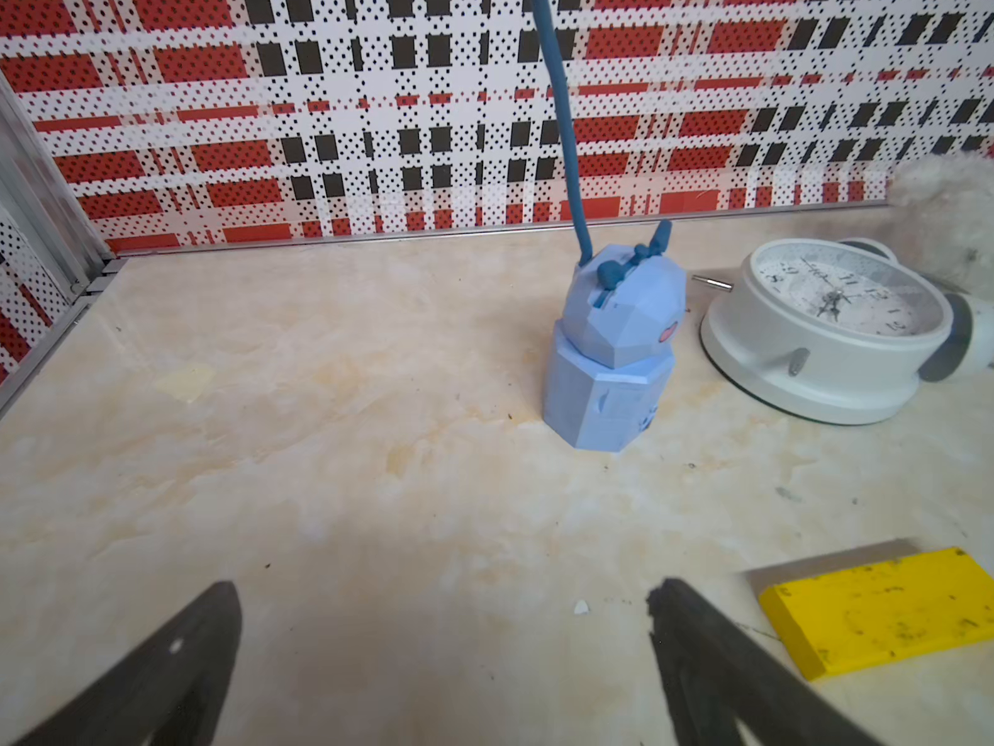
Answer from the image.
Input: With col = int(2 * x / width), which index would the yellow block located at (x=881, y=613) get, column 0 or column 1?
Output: column 1
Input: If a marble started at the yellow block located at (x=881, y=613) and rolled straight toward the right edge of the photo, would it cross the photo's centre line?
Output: no
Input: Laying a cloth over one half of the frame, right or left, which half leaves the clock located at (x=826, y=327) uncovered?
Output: left
